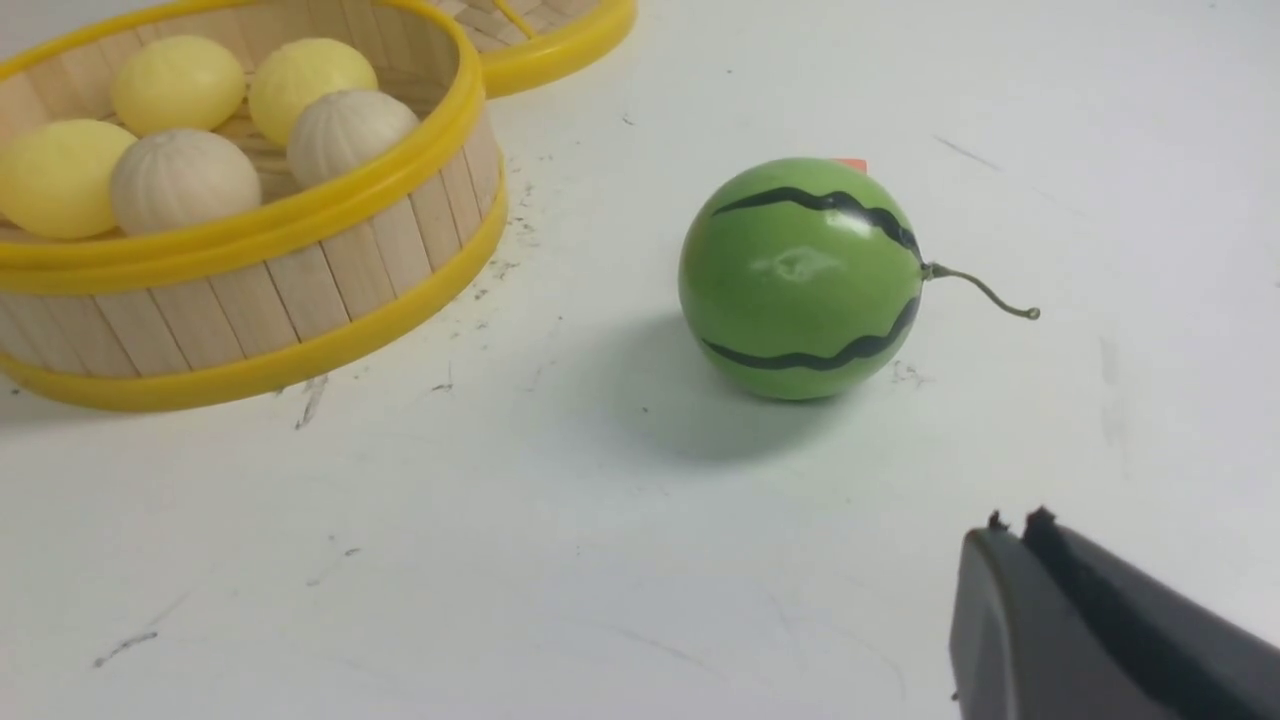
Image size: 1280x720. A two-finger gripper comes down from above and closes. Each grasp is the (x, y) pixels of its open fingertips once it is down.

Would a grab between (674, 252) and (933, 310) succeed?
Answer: Yes

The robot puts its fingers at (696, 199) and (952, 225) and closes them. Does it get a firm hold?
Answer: No

